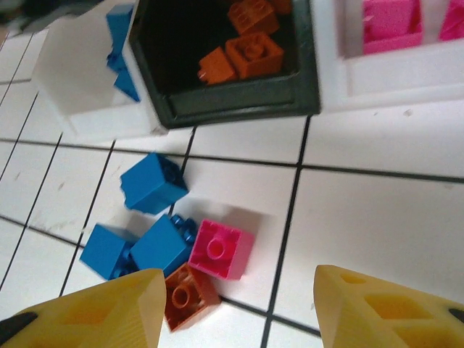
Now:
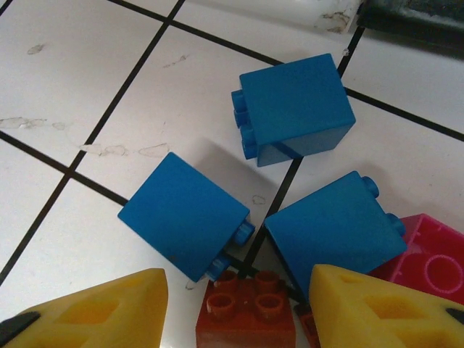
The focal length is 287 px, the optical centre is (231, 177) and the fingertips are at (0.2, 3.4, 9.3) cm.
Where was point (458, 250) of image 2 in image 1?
[223, 233]
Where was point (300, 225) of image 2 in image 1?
[144, 248]
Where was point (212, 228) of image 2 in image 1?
[111, 257]
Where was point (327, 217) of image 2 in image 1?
[154, 242]
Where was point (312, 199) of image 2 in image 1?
[148, 234]
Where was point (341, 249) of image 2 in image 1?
[160, 254]
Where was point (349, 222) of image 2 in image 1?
[164, 242]
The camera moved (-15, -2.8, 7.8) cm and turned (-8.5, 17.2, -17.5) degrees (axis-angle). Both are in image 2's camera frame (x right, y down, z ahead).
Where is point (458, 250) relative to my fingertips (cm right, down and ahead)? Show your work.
Match in image 1: (223, 233)
Lens distortion: small
With the camera's turn undone = (223, 233) rotated by (8.5, -17.2, 17.5) degrees = (124, 173)
Parallax in x = 124 - 458 = -334 px
Pixels from centre = 124 - 231 = -107 px
Depth = (focal length × move right - pixels from centre × move ahead) / parallax = (287 × (-15) - (-107) × 7.8) / (-334) = (-4305 - (-834.6)) / (-334) = -3470.4 / (-334) = 10.4 cm
Right of the camera = (x - centre x) × depth / focal length = (458 - 231) × 10.4 / 287 = 8.2 cm
Down from the camera = (y - centre y) × depth / focal length = (250 - 177) × 10.4 / 287 = 2.6 cm
From the fingertips = (right, down, depth) - fingertips = (8.2, 2.6, 10.4) - (0.2, 3.4, 9.3) = (8.0, -0.8, 1.1) cm
Would closing now pinch that exact spot? no
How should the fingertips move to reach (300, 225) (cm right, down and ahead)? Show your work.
Match in image 1: (144, 248)
Lens distortion: small
With the camera's turn undone = (144, 248) rotated by (8.5, -17.2, 17.5) degrees = (27, 165)
Parallax in x = 27 - 300 = -273 px
Pixels from centre = 27 - 231 = -204 px
Depth = (focal length × move right - pixels from centre × move ahead) / parallax = (287 × (-15) - (-204) × 7.8) / (-273) = (-4305 - (-1591.2)) / (-273) = -2713.8 / (-273) = 9.9 cm
Right of the camera = (x - centre x) × depth / focal length = (300 - 231) × 9.9 / 287 = 2.4 cm
Down from the camera = (y - centre y) × depth / focal length = (225 - 177) × 9.9 / 287 = 1.7 cm
From the fingertips = (right, down, depth) - fingertips = (2.4, 1.7, 9.9) - (0.2, 3.4, 9.3) = (2.2, -1.7, 0.6) cm
Would closing now pinch that exact spot? maybe
